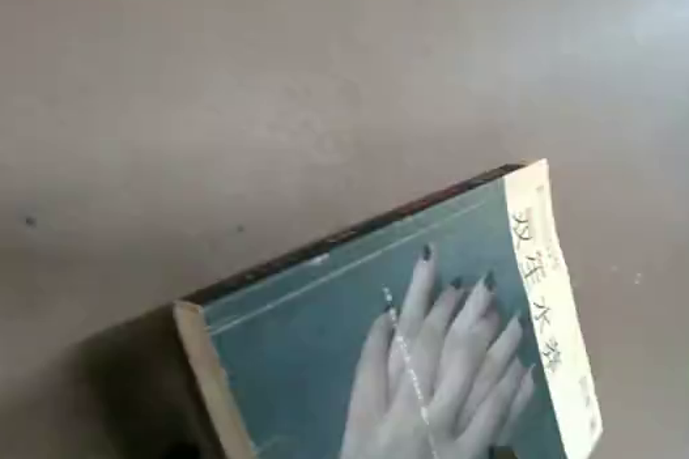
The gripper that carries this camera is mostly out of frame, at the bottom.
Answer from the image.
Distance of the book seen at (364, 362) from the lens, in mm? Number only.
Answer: 159
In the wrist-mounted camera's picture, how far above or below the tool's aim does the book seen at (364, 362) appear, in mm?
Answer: up: 28
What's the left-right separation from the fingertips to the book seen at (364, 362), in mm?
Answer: right: 5
